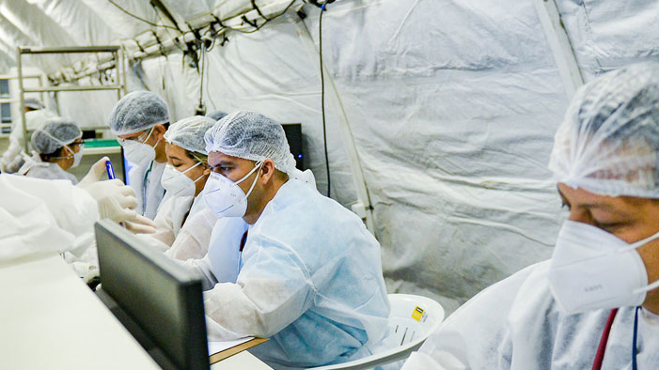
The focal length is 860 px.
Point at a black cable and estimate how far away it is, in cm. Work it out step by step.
Location: (322, 95)
Edge pixels: (321, 7), (328, 196)
Size in the image = √((328 - 321)² + (196 - 7)²) = 189 px
True size ≈ 65.9 cm
Depth = focal length × true size / size in the image = 860 × 65.9 / 189 = 299.9 cm
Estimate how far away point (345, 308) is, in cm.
171.4
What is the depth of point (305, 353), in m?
1.745
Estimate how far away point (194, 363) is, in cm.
68.1
